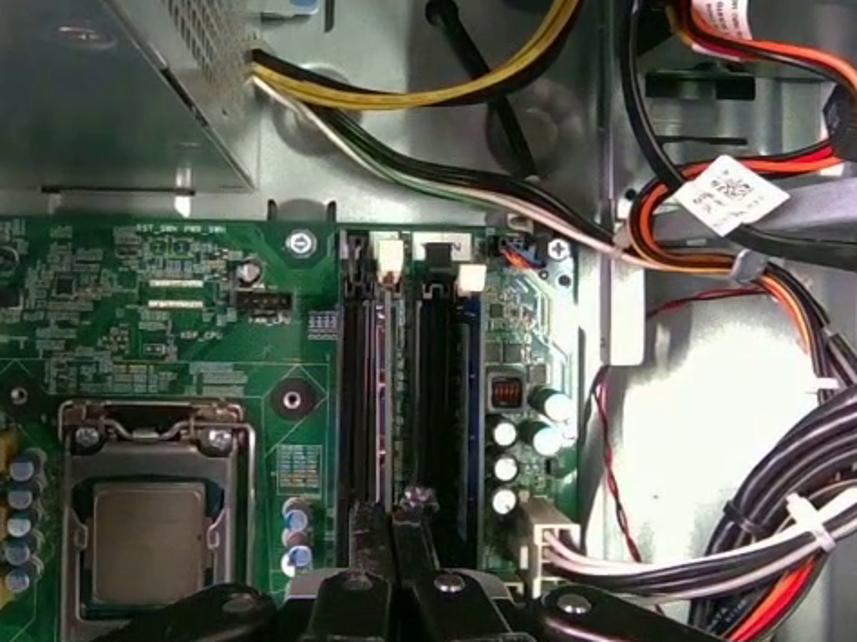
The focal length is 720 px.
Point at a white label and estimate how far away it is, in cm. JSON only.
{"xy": [731, 198], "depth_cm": 13.1}
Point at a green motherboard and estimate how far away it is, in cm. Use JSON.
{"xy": [47, 424], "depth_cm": 19.6}
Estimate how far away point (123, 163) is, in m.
0.159
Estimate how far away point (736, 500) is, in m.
0.164
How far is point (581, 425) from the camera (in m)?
0.211
